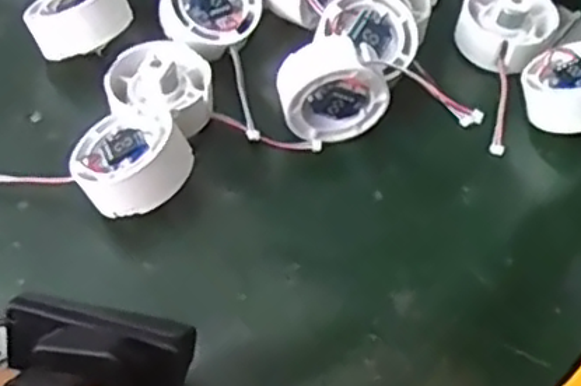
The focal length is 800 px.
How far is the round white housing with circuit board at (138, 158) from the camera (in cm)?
38.6
